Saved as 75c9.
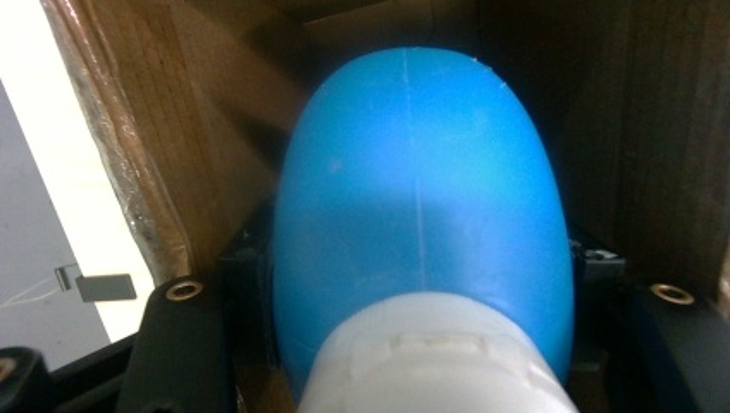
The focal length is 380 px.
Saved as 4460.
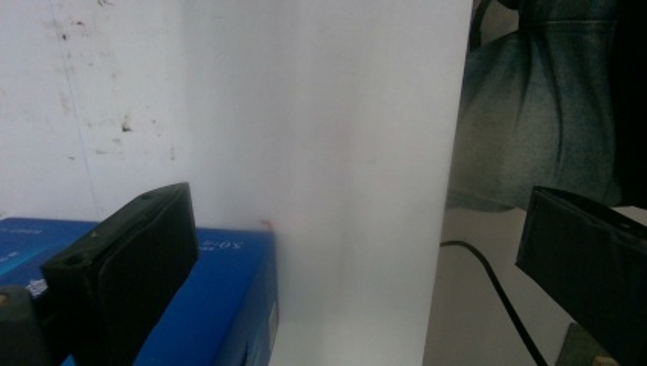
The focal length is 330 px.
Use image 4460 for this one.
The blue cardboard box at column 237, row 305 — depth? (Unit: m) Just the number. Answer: 0.194
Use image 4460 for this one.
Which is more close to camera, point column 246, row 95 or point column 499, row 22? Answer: point column 246, row 95
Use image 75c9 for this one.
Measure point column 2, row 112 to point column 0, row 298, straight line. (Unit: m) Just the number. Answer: 0.165
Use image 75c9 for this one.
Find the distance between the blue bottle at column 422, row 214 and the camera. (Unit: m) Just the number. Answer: 0.062
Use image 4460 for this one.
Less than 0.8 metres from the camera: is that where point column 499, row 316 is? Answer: No
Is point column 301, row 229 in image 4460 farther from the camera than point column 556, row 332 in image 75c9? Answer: Yes
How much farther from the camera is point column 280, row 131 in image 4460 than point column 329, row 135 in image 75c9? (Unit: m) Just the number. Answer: 0.188
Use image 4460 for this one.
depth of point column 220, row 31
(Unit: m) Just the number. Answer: 0.236
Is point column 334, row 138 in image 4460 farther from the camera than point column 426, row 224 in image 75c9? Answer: Yes
